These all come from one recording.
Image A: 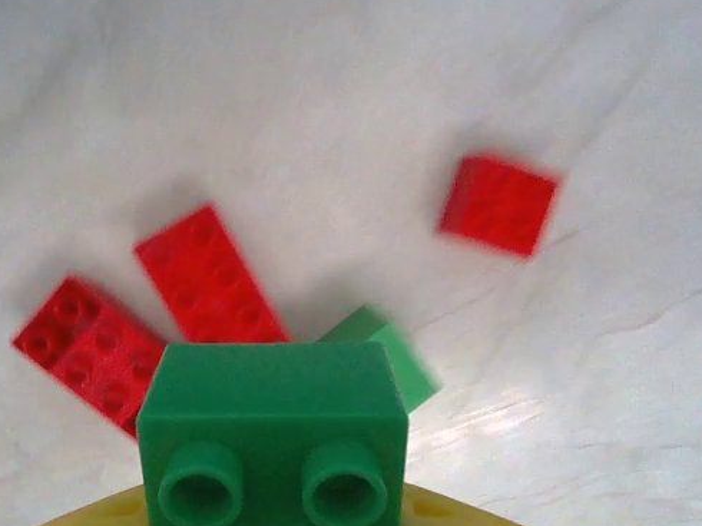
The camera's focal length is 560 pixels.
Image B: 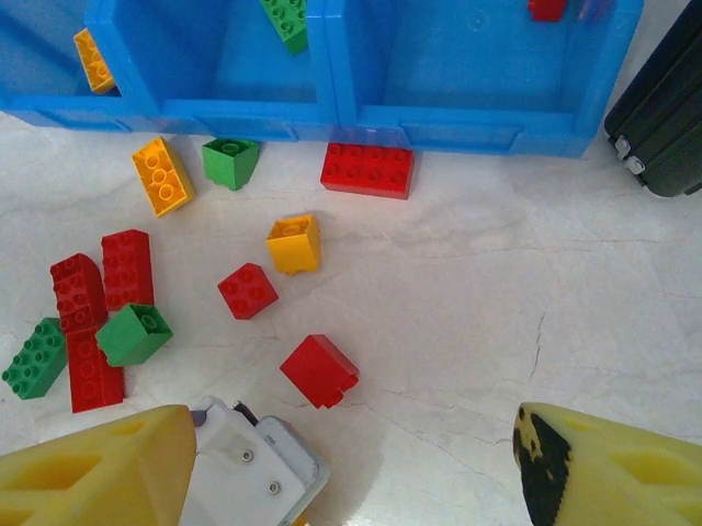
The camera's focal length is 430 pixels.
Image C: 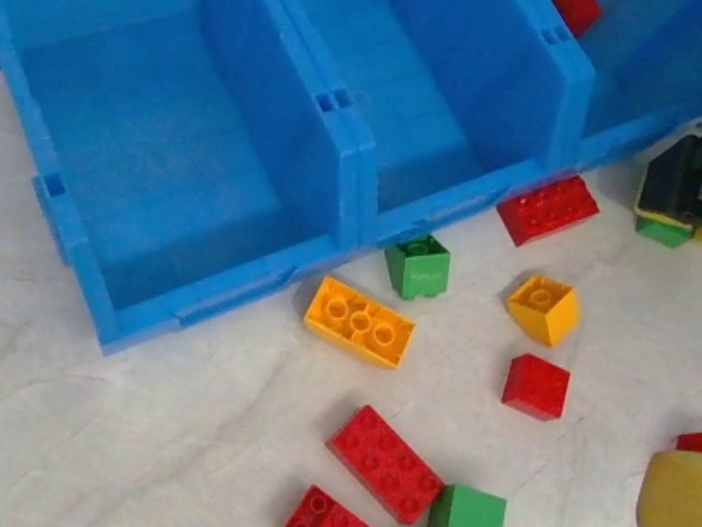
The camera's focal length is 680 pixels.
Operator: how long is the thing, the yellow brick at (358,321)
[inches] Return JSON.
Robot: {"value_in": 2.6}
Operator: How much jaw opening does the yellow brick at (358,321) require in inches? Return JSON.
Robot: {"value_in": 1.4}
